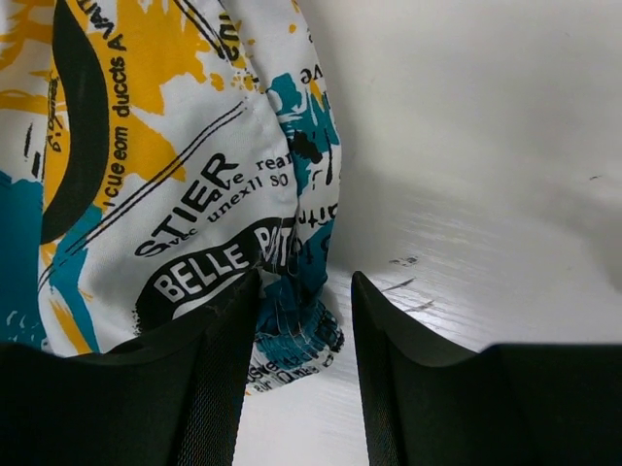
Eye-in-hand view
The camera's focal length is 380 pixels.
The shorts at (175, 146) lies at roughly 10 centimetres from the camera.
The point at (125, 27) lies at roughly 10 centimetres from the camera.
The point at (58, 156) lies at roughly 11 centimetres from the camera.
